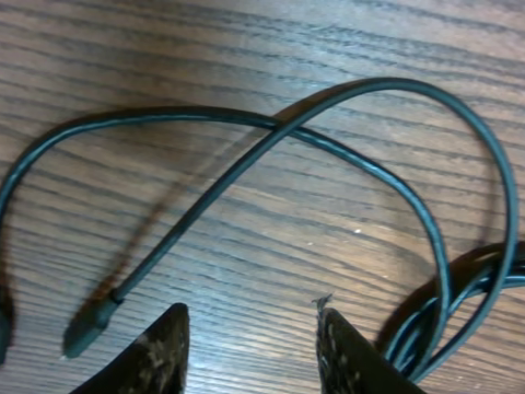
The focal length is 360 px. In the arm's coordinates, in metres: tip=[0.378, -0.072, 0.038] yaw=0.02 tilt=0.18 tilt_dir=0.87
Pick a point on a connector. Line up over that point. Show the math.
Connector: at (88, 326)
Going straight down, the gripper lands at: (242, 249)
Error right in the image ≈ -0.057 m
Error up in the image ≈ -0.023 m
Image right, in the arm's axes = (cos(yaw), sin(yaw)) = (cos(0.02), sin(0.02)) = (1.000, 0.020)
Image up, in the arm's axes = (-sin(yaw), cos(yaw)) = (-0.020, 1.000)
Move = error right · image right + error up · image up = -0.057 · (1.000, 0.020) + (-0.023) · (-0.020, 1.000) = (-0.057, -0.024) m
Target = tip + move = (0.378, -0.072) + (-0.057, -0.024) = (0.321, -0.096) m
Distance to move = √((-0.057)² + (-0.024)²) = 0.062 m
Lined up to begin with (within 0.02 m)? 0.062 ≥ 0.02, so no
